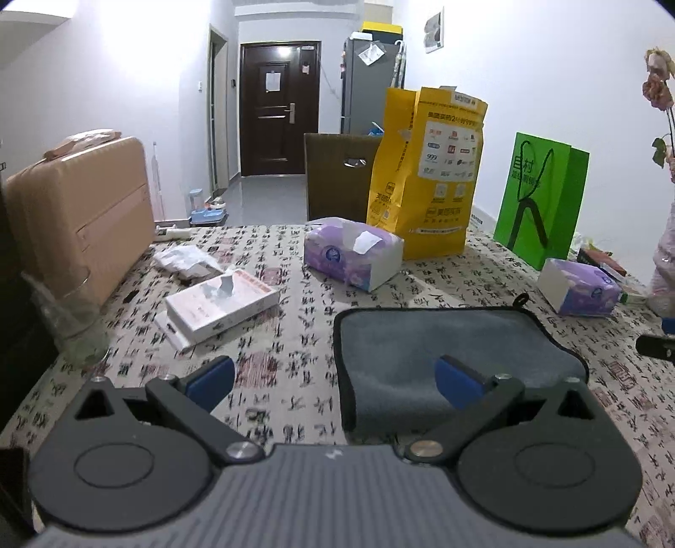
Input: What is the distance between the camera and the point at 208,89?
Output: 272.3 cm.
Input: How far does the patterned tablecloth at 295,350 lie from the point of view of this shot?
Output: 34.8 cm.
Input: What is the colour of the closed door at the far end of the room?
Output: The door is dark brown.
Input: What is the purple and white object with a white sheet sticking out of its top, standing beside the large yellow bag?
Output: A pack of tissues.
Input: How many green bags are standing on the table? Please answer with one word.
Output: One
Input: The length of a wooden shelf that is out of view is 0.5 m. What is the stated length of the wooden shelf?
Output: The stated length of the wooden shelf is 0.5 m.
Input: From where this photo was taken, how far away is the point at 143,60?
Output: 178.9 cm.
